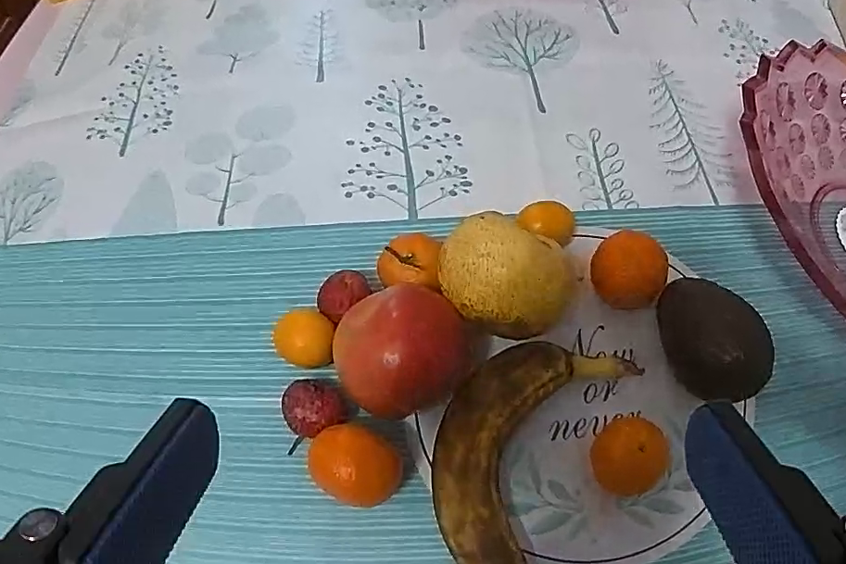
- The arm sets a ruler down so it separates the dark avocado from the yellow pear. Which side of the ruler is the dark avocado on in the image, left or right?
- right
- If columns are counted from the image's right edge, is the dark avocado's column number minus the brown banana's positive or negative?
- negative
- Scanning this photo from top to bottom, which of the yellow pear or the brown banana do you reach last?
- the brown banana
